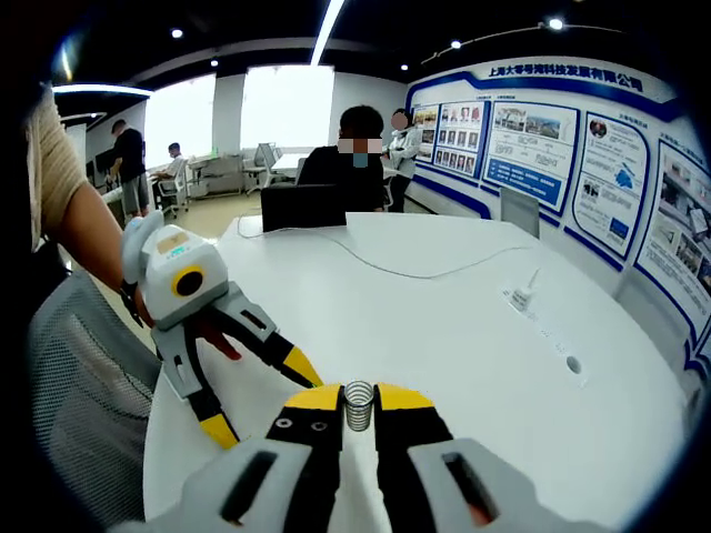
does the spot at pixel column 331, row 238 sit closer to the lens than the spot at pixel column 473, row 325 does -> No.
What's the distance from my viewpoint to the spot at pixel column 251, row 128? In feet, please. No need to be exact. -> 11
Estimate how far from the lens the spot at pixel column 209, row 111 is. In feet, please. No need to be exact. -> 10
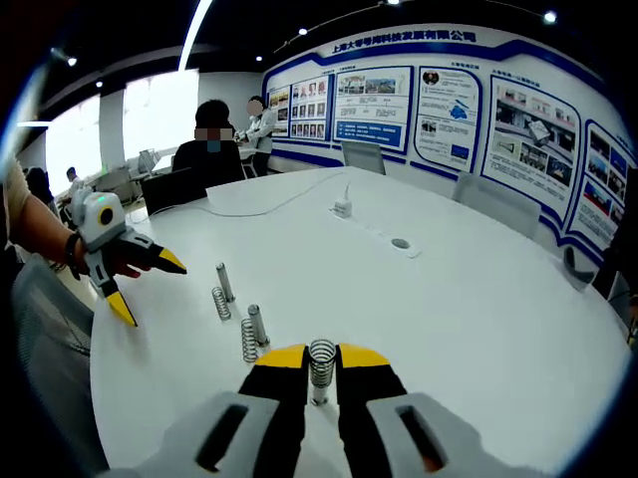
does the spot at pixel column 283, row 92 sit closer to the lens than the spot at pixel column 358, row 354 does -> No.
What's the distance from my viewpoint to the spot at pixel column 404, row 296? In feet, please. No need to be exact. -> 1
Estimate how far from the lens the spot at pixel column 427, row 129 is. In feet, please. No need to be exact. -> 6
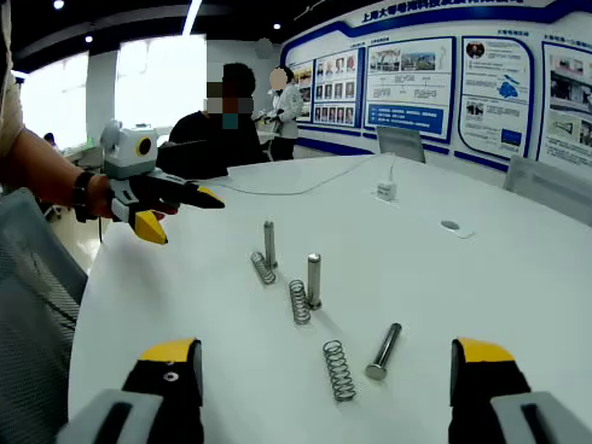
does the spot at pixel column 215, row 48 sit closer to the lens than the spot at pixel column 132, row 164 does -> No.
What's the distance from my viewpoint to the spot at pixel column 313, row 112? In feet, please. No need to be exact. -> 13
Estimate how far from the lens the spot at pixel column 297, row 153 is. In feet, please. No need to be exact. -> 15
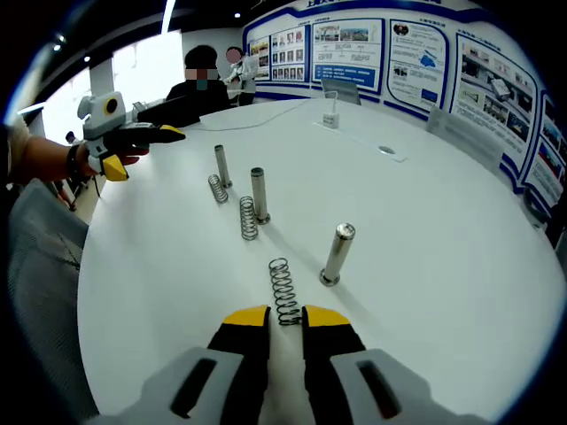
does the spot at pixel column 296, row 245 sit closer to the lens than the spot at pixel column 277, row 144 does -> Yes.
What's the distance from my viewpoint to the spot at pixel column 286, row 88? In feet, please. No need to be exact. -> 9
Estimate how far from the lens the spot at pixel column 407, row 104 is. In feet, please. No need to be exact. -> 5
